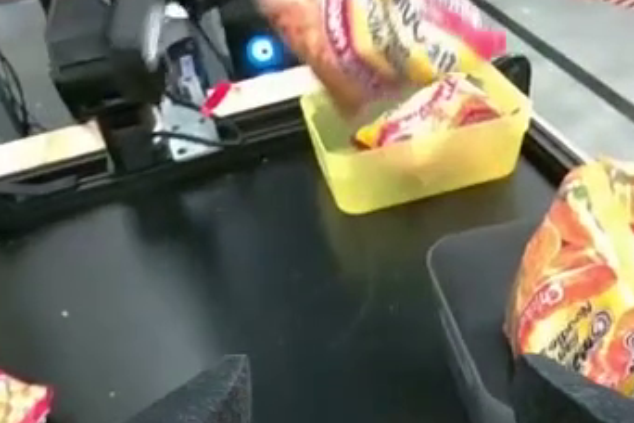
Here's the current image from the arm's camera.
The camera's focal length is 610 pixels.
Does the yellow bin seen at (447, 160) appear on the right-hand side relative to the gripper?

Yes.

Under 6 in from my fingertips to the packet seen at (373, 17)?

No.

Robot, how far forward along the gripper's axis is the yellow bin seen at (447, 160) from your fingertips?

16.7 in.

